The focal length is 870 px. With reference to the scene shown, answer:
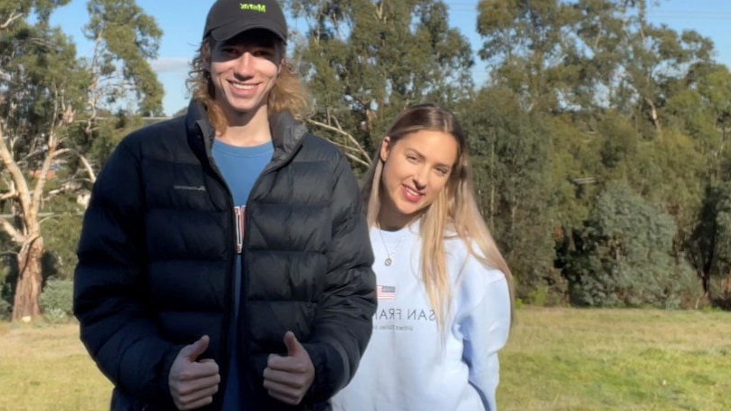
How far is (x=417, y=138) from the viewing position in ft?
7.10

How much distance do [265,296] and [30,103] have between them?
60.5ft

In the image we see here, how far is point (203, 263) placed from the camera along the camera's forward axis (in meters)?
1.53

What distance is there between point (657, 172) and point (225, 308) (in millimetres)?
17961

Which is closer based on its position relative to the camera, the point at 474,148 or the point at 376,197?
the point at 376,197

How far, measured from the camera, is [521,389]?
6185 mm

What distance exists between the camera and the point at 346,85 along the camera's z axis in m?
19.3

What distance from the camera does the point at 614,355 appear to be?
7.56m

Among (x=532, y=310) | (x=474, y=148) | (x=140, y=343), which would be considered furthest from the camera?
(x=474, y=148)

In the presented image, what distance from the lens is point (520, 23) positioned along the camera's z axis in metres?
22.8

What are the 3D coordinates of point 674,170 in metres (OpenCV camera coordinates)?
(6.55, -0.74, 18.33)

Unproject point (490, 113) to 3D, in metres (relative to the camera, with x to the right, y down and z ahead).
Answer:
(2.43, -1.79, 16.87)

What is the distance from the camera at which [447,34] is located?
816 inches

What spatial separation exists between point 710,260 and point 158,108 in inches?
472

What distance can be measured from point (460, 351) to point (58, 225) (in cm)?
1862

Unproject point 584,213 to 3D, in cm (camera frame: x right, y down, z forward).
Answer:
(460, 16, 1817)

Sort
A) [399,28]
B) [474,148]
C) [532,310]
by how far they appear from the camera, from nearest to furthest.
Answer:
[532,310], [474,148], [399,28]

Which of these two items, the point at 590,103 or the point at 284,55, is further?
the point at 590,103

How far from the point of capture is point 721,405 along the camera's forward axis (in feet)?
18.1

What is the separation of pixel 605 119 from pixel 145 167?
62.9 ft

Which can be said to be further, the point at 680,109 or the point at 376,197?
the point at 680,109

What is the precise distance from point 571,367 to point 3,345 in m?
6.69

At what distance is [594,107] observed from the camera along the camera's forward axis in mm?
22643
